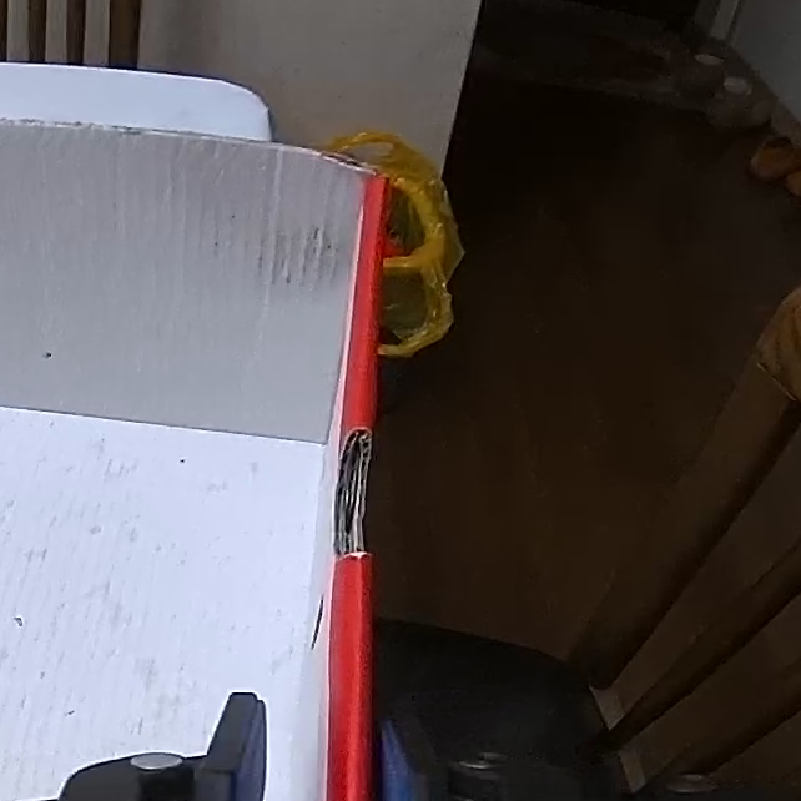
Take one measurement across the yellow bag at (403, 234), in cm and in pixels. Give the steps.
True size ≈ 30.9 cm
Opposite edges: (375, 132), (433, 342)
Apparent size = sqrt((433 - 375)^2 + (342 - 132)^2) = 218 px
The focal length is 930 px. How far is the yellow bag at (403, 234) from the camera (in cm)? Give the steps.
Distance from the camera = focal length * true size / apparent size = 930 * 30.9 / 218 = 131.8 cm
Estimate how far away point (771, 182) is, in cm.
209.8
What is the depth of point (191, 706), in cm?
24.0
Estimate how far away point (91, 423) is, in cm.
29.3
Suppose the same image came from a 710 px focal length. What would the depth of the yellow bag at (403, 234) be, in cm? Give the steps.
Distance from the camera = focal length * true size / apparent size = 710 * 30.9 / 218 = 100.6 cm
